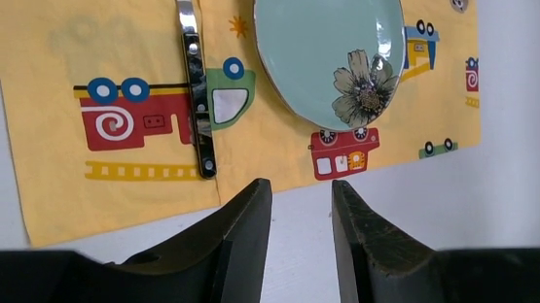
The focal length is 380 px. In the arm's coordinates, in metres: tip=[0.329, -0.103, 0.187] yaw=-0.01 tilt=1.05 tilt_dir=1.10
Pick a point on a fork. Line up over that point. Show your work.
Fork: pixel (185, 33)
Where the gripper would land: (163, 167)
Gap right in the picture ~ 0.014 m
Gap up in the picture ~ 0.102 m
Picture right, in the arm's axes = (cos(yaw), sin(yaw)) = (cos(-0.01), sin(-0.01)) = (1.000, -0.010)
Picture up, in the arm's axes = (-sin(yaw), cos(yaw)) = (0.010, 1.000)
Move = gap right * picture right + gap up * picture up = 0.014 * (1.000, -0.010) + 0.102 * (0.010, 1.000) = (0.015, 0.102) m
New position = tip + move = (0.329, -0.103) + (0.015, 0.102) = (0.344, -0.001) m
Length of the move = sqrt(0.015**2 + 0.102**2) = 0.103 m
Lined up before moving (within 0.02 m)? 0.103 >= 0.02, so no
